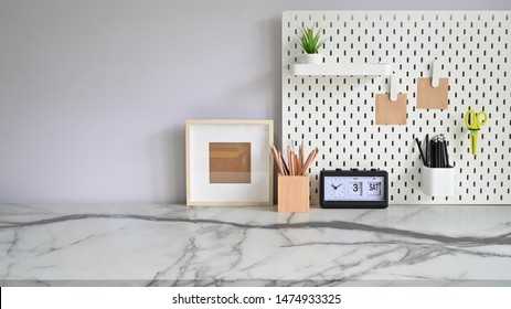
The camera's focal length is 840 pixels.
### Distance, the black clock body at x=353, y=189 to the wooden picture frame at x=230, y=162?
Approximately 0.36 m

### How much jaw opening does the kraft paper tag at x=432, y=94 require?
Approximately 0.09 m

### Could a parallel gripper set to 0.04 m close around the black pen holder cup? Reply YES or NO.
NO

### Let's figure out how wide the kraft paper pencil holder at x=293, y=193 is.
Approximately 0.08 m

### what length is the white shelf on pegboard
Approximately 0.28 m

